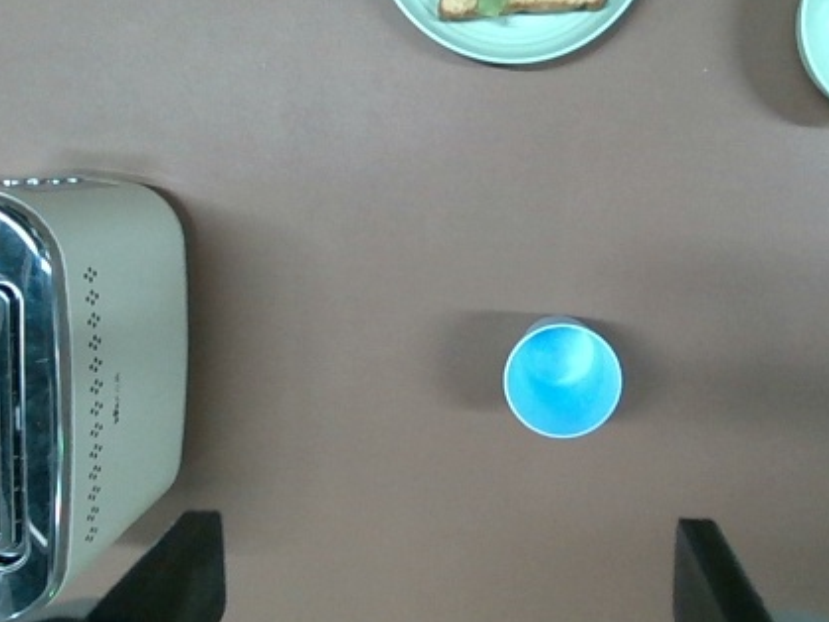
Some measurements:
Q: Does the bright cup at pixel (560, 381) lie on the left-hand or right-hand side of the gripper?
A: right
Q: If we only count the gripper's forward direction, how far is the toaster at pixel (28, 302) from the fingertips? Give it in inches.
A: ~9.6 inches
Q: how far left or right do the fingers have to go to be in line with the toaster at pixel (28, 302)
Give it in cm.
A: left by 24.1 centimeters
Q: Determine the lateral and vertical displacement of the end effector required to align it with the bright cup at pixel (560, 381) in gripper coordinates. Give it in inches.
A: right by 2.2 inches, down by 2.3 inches
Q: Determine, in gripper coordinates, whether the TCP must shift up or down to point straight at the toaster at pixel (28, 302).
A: up
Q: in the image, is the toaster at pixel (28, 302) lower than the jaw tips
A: no
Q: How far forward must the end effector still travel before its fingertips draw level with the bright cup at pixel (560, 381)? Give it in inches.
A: ~16.2 inches
